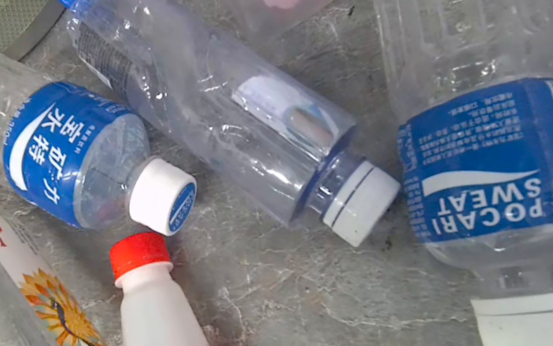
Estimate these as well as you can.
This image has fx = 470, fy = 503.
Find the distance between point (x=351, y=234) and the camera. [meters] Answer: approx. 0.208 meters
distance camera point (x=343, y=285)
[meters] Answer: approx. 0.240 meters
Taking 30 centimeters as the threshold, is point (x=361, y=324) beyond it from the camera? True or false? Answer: false
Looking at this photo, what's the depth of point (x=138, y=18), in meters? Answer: approx. 0.225 meters
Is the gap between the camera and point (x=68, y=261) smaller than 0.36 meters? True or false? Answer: true
